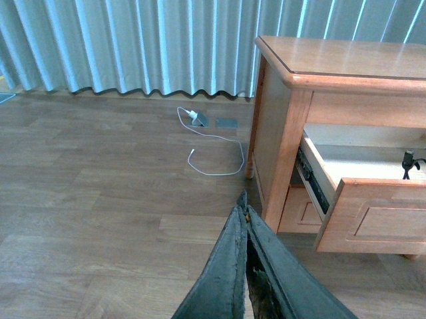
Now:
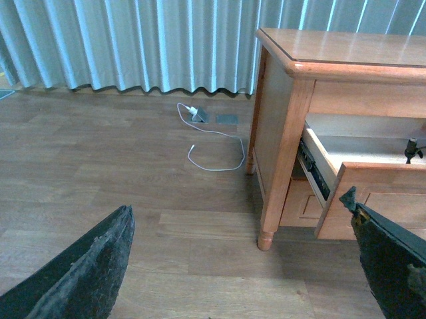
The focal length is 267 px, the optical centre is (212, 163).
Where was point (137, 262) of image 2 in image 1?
[137, 268]
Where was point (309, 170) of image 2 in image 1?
[307, 179]
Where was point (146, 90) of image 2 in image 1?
[147, 92]
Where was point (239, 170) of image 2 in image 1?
[238, 174]
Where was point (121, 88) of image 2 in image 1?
[122, 91]
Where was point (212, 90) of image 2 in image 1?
[211, 93]
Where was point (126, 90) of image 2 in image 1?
[127, 92]
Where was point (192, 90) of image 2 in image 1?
[192, 93]
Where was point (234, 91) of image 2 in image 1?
[234, 94]
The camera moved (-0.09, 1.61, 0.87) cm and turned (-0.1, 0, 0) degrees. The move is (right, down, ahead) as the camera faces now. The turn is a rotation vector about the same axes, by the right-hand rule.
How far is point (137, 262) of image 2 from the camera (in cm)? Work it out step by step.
In image 1: (137, 268)
Lens distortion: small
Without the rotation = (137, 268) rotated by (0.1, 0, 0) degrees = (137, 267)
Shift in y = 267 - 262 = 5 px, too small to triangulate
Depth ≈ 68.9 cm
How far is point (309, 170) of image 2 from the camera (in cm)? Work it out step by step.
In image 1: (307, 179)
Lens distortion: small
Without the rotation = (307, 179) rotated by (0.1, 0, 0) degrees = (307, 179)
Shift in y = 179 - 170 = 9 px, too small to triangulate
Depth ≈ 47.8 cm
